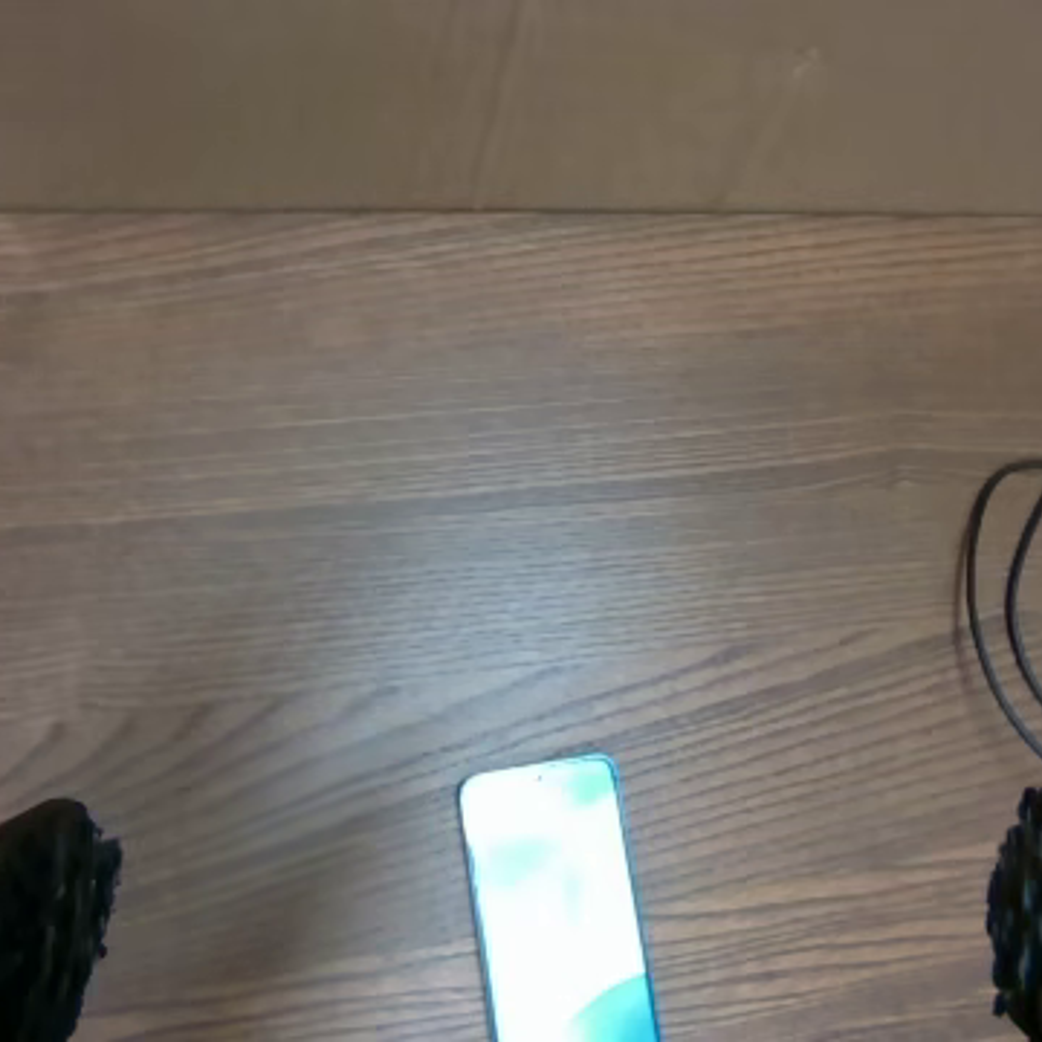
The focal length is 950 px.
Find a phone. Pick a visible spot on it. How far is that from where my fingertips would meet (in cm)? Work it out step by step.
Where the fingertips would meet: pixel (555, 856), depth ≈ 9.5 cm
Phone: pixel (539, 811), depth ≈ 44.3 cm
Ahead = object depth − fingertip depth = 44.3 − 9.5 = 34.8 cm
Right of the fingertips ≈ -1.1 cm
Down from the fingertips ≈ 10.2 cm
Total distance = √(ahead² + right² + down²) = √(34.8² + (-1.1)² + 10.2²) = 36.3 cm
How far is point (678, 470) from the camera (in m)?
0.514
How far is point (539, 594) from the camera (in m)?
0.479
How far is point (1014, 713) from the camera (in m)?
0.519
